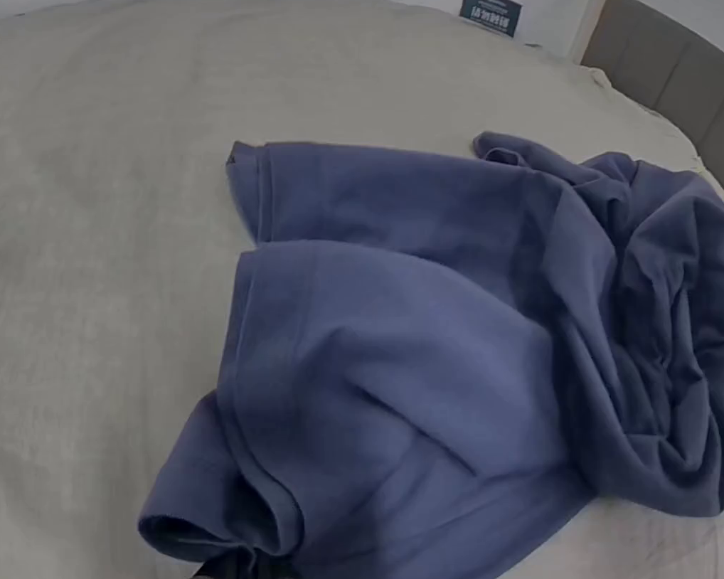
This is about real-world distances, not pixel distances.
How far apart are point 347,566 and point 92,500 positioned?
8.6cm

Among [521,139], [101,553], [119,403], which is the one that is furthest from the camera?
[521,139]

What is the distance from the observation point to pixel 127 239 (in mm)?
163

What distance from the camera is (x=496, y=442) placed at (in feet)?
0.477

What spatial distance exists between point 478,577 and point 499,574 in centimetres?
1.0

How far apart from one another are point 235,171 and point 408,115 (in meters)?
0.178

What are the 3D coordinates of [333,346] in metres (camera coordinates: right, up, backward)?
(-0.009, -0.019, -0.131)

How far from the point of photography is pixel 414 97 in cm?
34.9

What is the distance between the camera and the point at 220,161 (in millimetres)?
215

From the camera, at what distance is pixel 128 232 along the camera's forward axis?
0.165m

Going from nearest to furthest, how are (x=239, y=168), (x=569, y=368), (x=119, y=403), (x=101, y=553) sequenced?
(x=101, y=553), (x=119, y=403), (x=569, y=368), (x=239, y=168)

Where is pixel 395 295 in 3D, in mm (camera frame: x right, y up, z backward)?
(12, -2, -142)

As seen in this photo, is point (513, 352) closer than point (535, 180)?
Yes

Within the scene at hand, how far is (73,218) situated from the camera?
16.3 centimetres

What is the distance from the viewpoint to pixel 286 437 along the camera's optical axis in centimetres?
11.7

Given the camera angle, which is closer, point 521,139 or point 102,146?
point 102,146

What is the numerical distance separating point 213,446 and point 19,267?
130 mm

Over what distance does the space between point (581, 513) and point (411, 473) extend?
94 mm

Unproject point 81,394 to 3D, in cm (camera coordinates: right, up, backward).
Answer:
(-9.7, -3.4, -11.3)

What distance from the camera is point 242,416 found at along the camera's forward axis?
4.51 inches

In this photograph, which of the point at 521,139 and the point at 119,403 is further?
the point at 521,139

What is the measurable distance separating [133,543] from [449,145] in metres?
0.311

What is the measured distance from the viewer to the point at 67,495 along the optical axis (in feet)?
0.295
